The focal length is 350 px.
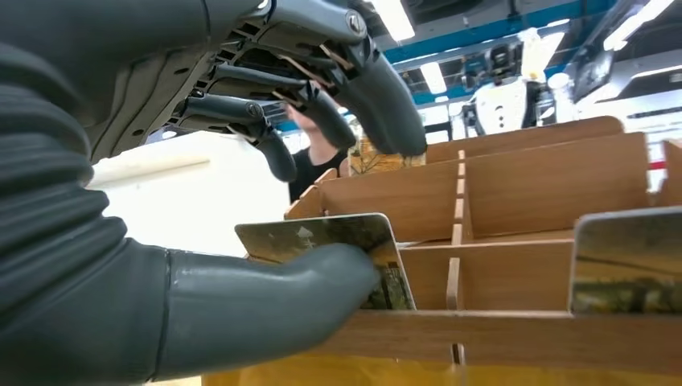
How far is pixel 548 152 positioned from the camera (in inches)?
8.38

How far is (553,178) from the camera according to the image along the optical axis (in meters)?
0.215

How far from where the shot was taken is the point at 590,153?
206 millimetres

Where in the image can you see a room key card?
(355, 241)
